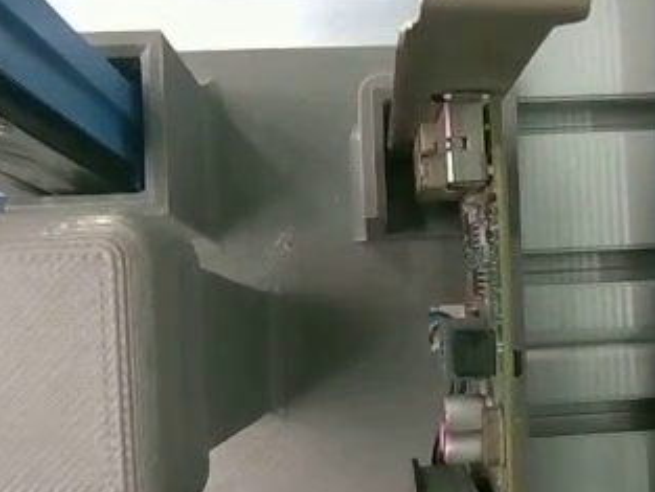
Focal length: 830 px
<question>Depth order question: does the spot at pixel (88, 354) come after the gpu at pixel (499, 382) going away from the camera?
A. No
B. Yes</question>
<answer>A</answer>
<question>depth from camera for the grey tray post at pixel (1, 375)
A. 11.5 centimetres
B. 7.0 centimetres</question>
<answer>B</answer>
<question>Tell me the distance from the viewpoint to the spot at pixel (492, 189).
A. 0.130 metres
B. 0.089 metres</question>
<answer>A</answer>
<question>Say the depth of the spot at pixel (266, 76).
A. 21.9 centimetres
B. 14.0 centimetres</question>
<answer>A</answer>
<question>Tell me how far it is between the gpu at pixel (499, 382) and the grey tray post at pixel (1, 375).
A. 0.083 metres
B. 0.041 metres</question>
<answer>A</answer>
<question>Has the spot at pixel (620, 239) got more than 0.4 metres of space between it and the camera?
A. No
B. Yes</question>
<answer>A</answer>
